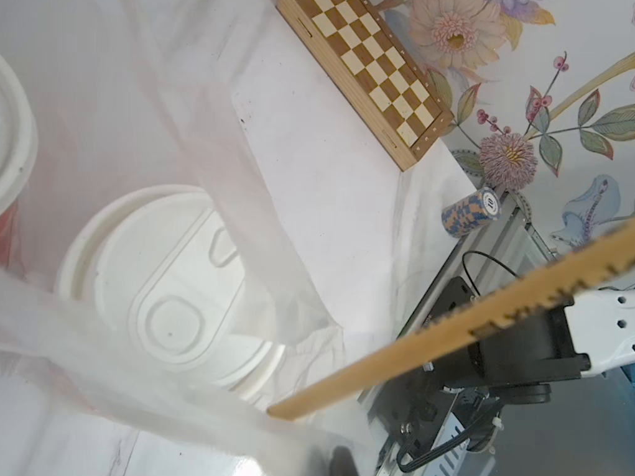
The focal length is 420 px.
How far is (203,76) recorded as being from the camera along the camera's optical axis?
0.409m

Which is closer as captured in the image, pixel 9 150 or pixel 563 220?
pixel 9 150

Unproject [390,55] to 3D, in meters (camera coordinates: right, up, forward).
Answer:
(0.095, 0.221, 0.536)

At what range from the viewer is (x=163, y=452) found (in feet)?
0.963

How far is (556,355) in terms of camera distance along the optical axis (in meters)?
0.325

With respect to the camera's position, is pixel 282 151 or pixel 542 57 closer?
pixel 282 151

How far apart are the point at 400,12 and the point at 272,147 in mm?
331

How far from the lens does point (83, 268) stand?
0.148m

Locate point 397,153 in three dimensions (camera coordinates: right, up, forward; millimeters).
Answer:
(99, 97, 508)

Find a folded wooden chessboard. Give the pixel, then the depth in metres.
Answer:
(366, 66), 0.505 metres

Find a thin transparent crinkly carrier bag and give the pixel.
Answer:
(101,351)

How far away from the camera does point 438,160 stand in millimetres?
568

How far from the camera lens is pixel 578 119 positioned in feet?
1.767

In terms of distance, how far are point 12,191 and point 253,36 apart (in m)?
0.367

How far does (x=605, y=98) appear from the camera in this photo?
1.672 ft

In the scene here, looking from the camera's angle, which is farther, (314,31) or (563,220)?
(563,220)

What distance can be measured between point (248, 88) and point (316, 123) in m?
0.083

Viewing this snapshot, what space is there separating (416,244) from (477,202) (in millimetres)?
86

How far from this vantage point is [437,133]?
53.7 centimetres
